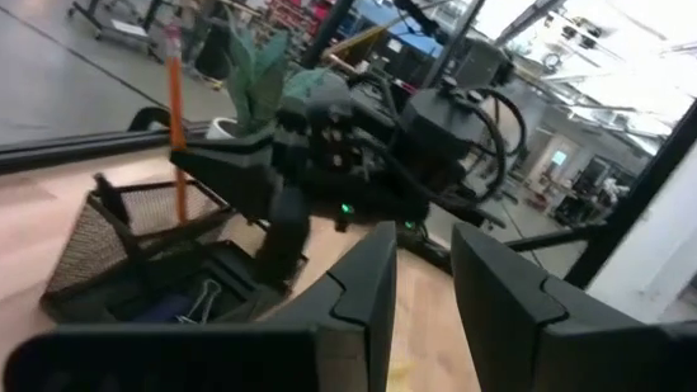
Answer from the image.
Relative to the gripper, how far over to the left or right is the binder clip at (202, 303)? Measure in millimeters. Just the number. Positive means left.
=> +176
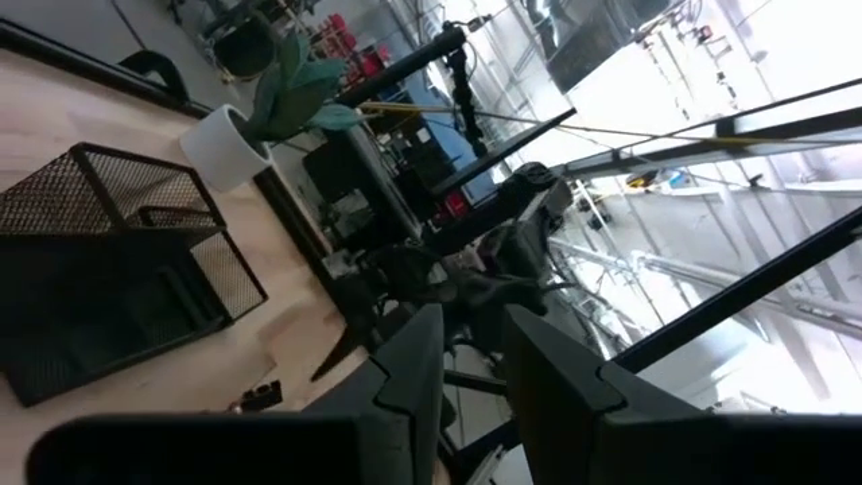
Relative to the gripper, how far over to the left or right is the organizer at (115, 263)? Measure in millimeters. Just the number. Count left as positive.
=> +219
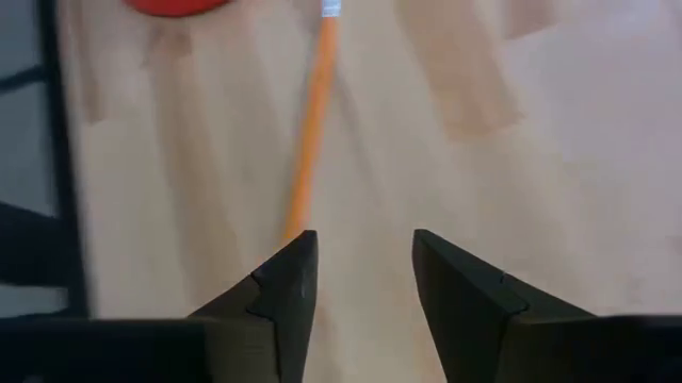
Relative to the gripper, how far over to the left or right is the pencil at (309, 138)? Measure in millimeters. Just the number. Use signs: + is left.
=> +29
